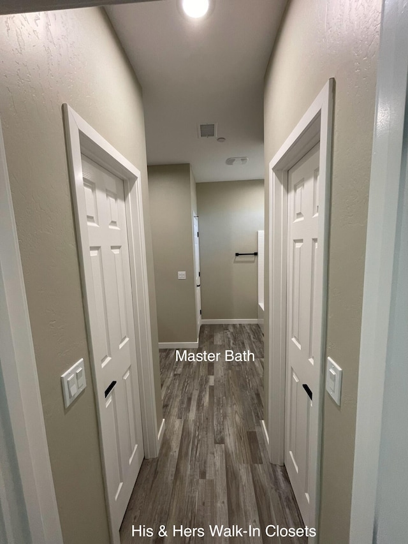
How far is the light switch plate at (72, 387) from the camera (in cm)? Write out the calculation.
Edges: (82, 358), (65, 409)
Actual size ≈ 19.7 cm
Size in the image = sqrt((82 - 65)^2 + (409 - 358)^2) = 54 px
Focal length ≈ 220 px
Distance from the camera = focal length * actual size / size in the image = 220 * 19.7 / 54 = 80.3 cm
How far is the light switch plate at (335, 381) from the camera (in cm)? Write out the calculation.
Edges: (328, 356), (340, 406)
Actual size ≈ 17.3 cm
Size in the image = sqrt((340 - 328)^2 + (406 - 356)^2) = 51 px
Distance from the camera = focal length * actual size / size in the image = 220 * 17.3 / 51 = 74.6 cm
